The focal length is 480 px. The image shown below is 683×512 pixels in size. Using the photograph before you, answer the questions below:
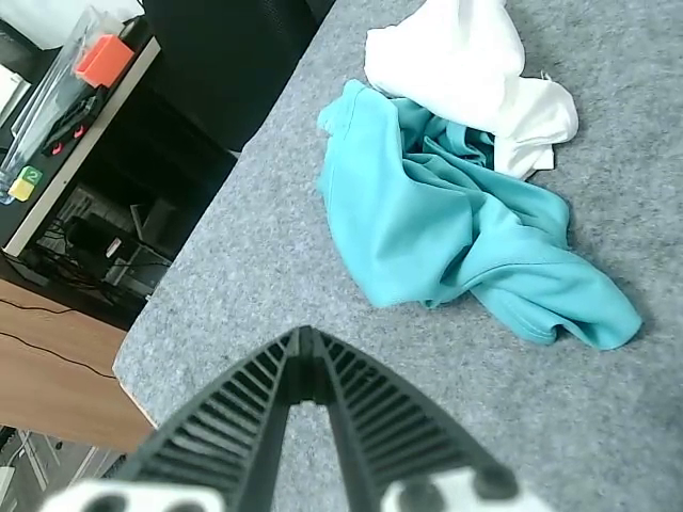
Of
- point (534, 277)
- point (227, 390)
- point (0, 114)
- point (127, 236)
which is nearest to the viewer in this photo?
point (227, 390)

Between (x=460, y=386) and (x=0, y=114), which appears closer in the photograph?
(x=460, y=386)

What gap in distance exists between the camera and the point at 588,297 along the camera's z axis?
0.698ft

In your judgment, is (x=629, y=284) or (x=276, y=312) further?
(x=276, y=312)

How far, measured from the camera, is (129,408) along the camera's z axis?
1.444 meters

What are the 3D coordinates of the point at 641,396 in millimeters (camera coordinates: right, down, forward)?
(131, 60, 210)

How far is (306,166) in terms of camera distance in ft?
1.417

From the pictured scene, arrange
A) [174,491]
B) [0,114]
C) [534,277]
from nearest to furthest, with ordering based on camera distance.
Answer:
[174,491] < [534,277] < [0,114]

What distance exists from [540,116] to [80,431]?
151.1cm

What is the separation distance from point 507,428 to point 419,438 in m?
0.166

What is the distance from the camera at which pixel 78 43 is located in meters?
1.201

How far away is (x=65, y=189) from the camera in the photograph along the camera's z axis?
93.9 cm

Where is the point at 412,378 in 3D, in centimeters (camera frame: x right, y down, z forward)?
(4.1, 6.9, 27.6)

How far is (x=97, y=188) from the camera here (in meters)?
1.655

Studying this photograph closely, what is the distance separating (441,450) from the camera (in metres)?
0.087

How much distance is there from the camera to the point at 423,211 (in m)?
0.242

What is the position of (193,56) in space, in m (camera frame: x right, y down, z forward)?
(-0.237, -0.327, 0.782)

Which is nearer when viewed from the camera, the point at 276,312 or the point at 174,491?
the point at 174,491

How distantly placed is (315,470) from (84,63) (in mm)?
993

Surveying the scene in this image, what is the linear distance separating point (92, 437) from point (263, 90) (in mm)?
1197

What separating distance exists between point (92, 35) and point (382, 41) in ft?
3.504

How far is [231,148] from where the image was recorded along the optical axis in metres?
1.005

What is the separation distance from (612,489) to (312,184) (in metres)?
0.302
